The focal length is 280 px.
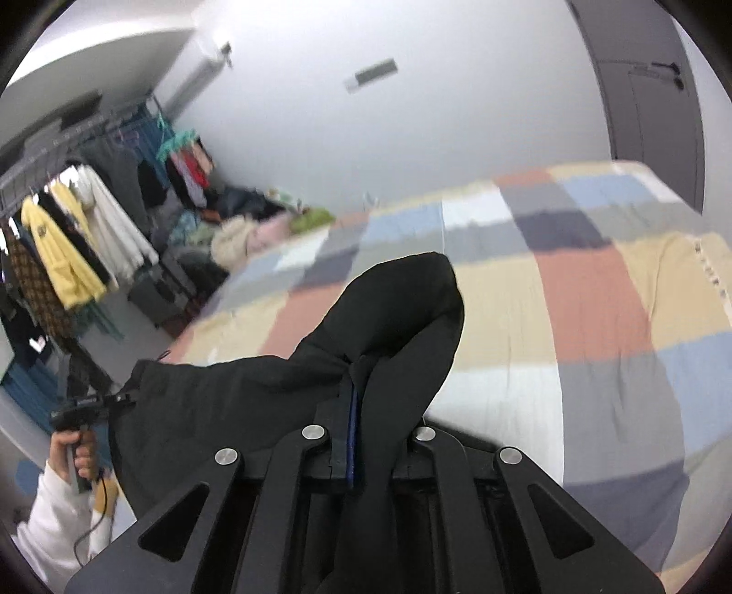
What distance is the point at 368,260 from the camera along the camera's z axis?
0.728 metres

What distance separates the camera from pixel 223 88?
1.385 metres

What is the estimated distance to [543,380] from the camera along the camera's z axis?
0.997 ft

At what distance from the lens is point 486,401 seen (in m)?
0.327

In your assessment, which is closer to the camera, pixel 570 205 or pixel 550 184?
pixel 570 205

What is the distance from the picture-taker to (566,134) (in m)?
1.148

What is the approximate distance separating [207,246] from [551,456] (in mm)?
2232

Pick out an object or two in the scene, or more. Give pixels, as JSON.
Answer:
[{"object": "garment", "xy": [388, 315]}, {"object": "clothes rack", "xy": [69, 228]}]

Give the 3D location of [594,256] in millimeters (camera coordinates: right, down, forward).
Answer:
(424, -90, 384)

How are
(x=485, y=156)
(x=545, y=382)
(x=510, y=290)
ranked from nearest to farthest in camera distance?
(x=545, y=382) < (x=510, y=290) < (x=485, y=156)

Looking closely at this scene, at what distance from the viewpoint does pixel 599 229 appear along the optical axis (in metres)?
0.413

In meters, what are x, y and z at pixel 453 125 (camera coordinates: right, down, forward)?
(0.534, -1.071, 1.366)

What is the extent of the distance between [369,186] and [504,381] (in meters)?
1.725

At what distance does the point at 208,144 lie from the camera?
1.720 meters

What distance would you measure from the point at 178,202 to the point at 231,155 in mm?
545

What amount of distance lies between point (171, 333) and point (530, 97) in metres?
3.122

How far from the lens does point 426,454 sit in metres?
0.074

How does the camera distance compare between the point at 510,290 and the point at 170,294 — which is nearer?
the point at 510,290
